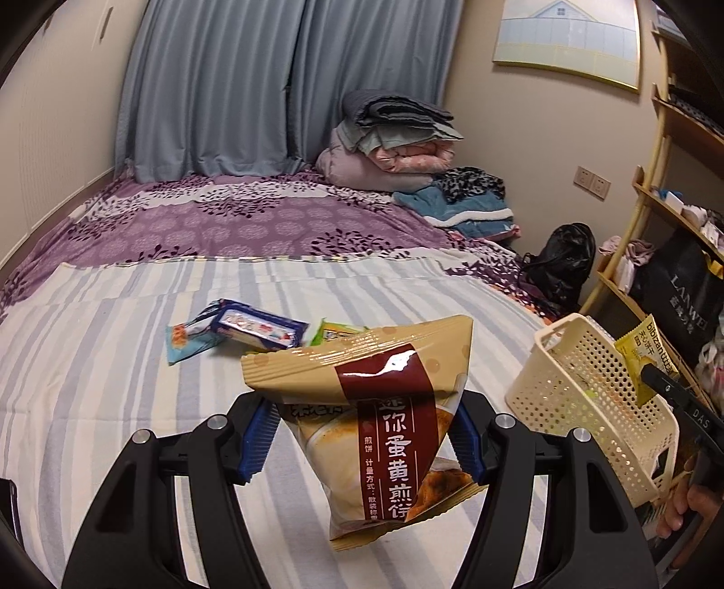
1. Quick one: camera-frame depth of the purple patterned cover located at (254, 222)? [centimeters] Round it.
83 centimeters
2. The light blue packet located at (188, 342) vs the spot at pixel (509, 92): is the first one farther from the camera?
no
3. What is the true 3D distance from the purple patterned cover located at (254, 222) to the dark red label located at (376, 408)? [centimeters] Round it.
87 centimeters
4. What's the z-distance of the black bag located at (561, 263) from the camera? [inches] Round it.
31 inches
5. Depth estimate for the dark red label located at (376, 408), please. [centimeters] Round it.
8 centimeters
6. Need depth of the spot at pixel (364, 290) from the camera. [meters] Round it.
0.52 meters
